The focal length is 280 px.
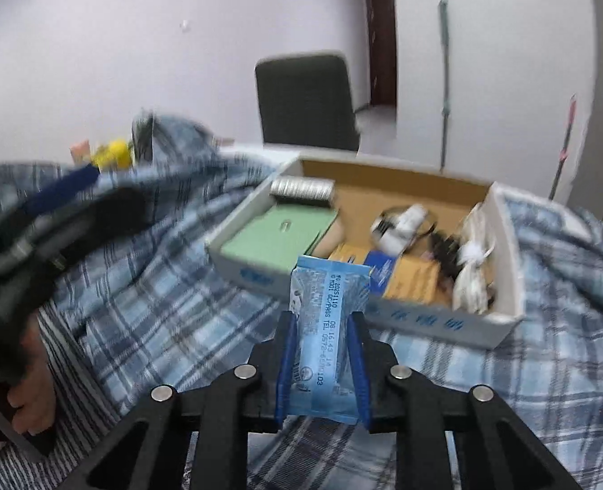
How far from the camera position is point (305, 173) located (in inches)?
13.61

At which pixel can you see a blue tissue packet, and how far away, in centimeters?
(330, 289), 11.3 centimeters

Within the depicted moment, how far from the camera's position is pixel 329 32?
7.991 ft

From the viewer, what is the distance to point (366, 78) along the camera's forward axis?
3442mm

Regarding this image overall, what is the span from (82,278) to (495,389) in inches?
15.91

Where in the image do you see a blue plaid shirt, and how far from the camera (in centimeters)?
[139,298], 23.1 centimeters

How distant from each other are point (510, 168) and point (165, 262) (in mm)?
1395

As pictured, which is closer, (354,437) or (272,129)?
(354,437)

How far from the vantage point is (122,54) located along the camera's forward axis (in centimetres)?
102.7

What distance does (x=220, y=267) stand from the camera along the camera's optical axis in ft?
0.746

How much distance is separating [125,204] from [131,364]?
163 millimetres

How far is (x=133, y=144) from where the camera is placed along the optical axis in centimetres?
33.4

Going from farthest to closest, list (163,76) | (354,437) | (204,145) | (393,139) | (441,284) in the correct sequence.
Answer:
(393,139) > (163,76) > (204,145) > (441,284) > (354,437)

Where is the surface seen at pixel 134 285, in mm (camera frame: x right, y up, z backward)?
(-168, -40, -238)

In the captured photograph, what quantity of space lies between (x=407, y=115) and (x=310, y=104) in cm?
54.0

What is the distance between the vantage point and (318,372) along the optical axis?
101 millimetres

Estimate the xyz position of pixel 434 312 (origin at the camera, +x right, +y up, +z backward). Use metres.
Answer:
(0.081, -0.041, -0.152)

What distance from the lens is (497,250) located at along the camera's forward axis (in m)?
0.202

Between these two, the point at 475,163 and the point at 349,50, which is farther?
the point at 349,50
